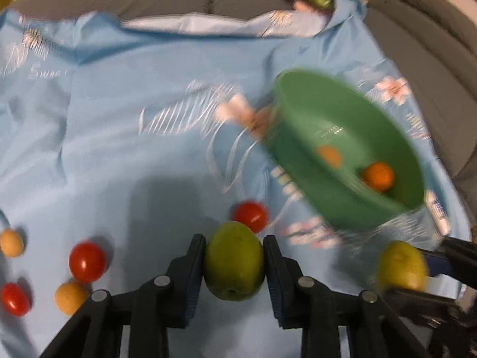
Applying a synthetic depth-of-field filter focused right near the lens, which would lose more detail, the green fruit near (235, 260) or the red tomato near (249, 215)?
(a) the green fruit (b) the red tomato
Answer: b
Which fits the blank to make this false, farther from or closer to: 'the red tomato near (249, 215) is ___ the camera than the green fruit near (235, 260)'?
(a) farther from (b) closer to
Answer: b
